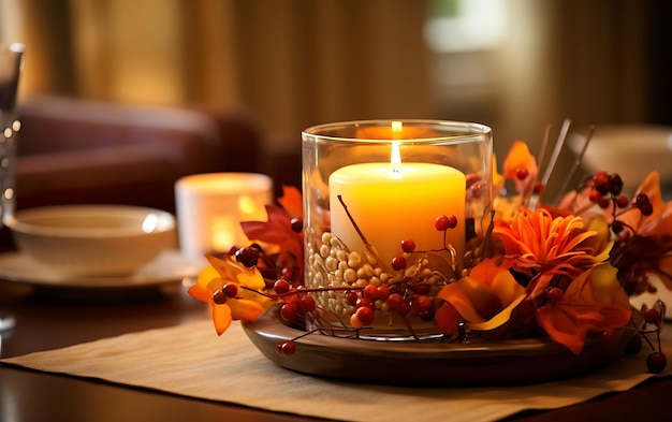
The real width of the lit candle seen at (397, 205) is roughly 8.0 cm.
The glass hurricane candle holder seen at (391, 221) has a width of 11.1 cm.
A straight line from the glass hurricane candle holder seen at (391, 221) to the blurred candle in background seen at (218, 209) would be 42.1 cm long.
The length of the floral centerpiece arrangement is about 28.7 cm.
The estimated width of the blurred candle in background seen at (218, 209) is 8.9 cm.
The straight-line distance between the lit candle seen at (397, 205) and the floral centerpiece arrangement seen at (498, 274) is 7.8 cm.
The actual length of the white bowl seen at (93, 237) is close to 12.4 cm.
